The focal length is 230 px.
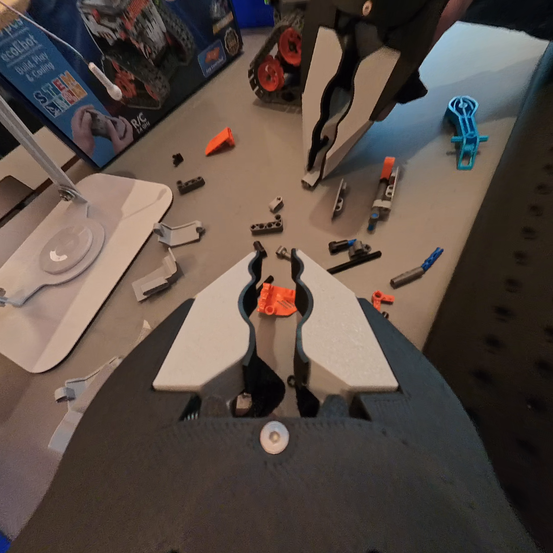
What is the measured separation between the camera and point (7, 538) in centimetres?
15.6

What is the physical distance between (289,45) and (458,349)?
13.47 inches

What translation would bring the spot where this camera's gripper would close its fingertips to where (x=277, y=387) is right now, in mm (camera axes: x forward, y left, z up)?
(17, -1, -96)

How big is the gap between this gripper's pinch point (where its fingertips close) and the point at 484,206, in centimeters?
17.3

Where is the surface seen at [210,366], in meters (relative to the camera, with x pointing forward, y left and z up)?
(0.068, 0.019, -0.026)

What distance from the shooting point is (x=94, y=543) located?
3.7cm

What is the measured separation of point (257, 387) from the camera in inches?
6.56

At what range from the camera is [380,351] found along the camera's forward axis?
2.85 inches

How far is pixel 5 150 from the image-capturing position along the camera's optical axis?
0.96 metres

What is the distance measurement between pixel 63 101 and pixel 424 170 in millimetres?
402

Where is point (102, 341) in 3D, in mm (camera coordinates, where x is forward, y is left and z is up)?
(208, 156, -58)

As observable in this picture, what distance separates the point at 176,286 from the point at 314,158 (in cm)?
18.4

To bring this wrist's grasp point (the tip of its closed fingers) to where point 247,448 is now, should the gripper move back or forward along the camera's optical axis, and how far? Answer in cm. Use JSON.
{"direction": "back", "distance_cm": 10.4}

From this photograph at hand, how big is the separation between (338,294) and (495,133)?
0.27m

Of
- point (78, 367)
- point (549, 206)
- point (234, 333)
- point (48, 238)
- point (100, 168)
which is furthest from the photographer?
point (100, 168)

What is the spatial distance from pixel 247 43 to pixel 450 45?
1.043ft

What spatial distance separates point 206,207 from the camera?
25.7 cm

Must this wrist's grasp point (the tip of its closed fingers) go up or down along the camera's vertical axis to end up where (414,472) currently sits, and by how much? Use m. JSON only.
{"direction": "down", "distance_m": 0.053}

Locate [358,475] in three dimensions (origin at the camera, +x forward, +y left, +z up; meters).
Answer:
(0.044, -0.016, -0.038)

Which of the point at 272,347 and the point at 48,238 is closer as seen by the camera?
the point at 272,347

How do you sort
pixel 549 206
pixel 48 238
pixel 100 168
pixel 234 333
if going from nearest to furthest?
pixel 234 333, pixel 549 206, pixel 48 238, pixel 100 168

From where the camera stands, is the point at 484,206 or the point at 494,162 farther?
the point at 494,162

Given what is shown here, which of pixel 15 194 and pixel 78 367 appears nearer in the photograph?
pixel 78 367

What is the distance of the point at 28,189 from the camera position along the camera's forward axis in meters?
0.34

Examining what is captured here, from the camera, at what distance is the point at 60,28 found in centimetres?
24.0

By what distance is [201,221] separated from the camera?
0.814 ft

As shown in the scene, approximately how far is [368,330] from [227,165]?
268 mm
